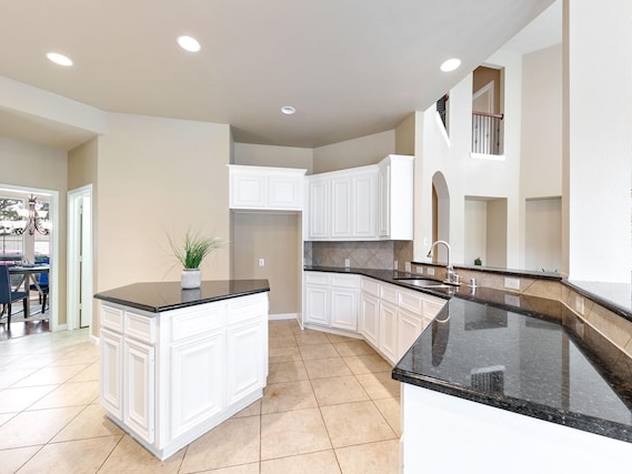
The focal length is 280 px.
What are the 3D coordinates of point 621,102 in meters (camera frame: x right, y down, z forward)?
(1.88, -0.82, 1.66)

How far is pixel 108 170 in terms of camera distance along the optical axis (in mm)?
3557

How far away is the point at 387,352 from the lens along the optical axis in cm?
294

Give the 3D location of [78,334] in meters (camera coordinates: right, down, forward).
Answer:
(-3.34, 1.38, 4.03)

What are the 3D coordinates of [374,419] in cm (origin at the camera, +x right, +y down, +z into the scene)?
(44, 135, 205)

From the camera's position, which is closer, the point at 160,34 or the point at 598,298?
the point at 598,298

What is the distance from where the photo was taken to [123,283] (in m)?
3.58

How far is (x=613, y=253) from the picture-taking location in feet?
5.42

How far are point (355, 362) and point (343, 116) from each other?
3.00 meters

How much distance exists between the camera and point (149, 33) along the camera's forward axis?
7.24 ft

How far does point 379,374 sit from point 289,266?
94.0 inches

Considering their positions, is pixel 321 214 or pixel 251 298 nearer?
pixel 251 298

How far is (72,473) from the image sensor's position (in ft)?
5.36

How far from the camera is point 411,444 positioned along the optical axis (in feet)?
2.82

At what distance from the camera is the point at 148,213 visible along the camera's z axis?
143 inches

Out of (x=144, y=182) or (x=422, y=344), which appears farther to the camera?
(x=144, y=182)

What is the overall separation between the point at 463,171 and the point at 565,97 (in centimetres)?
430

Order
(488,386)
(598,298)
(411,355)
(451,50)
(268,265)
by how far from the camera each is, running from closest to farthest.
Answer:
(488,386) → (411,355) → (598,298) → (451,50) → (268,265)

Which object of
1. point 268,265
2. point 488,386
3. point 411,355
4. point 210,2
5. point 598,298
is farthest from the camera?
point 268,265

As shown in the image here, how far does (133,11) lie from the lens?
200 centimetres

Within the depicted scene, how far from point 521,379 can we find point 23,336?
5604 mm

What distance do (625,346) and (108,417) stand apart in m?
3.06

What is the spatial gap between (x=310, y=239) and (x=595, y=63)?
3393mm
